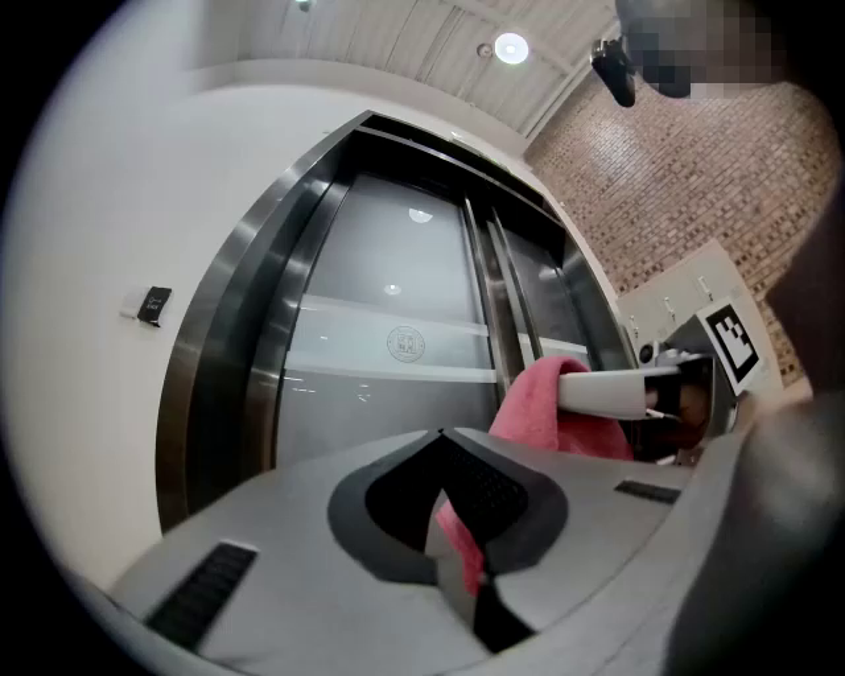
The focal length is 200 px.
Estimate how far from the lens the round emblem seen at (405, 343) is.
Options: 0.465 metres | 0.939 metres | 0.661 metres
0.661 metres
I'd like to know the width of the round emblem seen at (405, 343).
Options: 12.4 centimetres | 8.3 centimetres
12.4 centimetres
